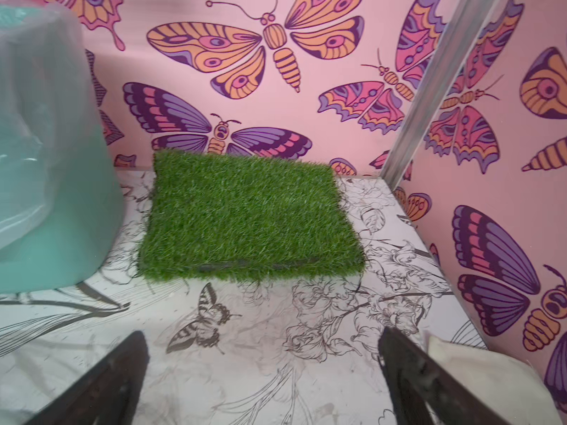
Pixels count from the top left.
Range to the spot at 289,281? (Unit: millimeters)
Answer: 354 millimeters
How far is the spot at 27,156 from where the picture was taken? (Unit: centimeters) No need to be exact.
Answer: 18 centimeters
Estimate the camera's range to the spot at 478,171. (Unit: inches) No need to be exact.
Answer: 15 inches
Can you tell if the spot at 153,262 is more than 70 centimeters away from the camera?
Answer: no
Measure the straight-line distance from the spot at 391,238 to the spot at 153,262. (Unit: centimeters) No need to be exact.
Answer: 39 centimeters
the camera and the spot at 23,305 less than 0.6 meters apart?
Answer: yes
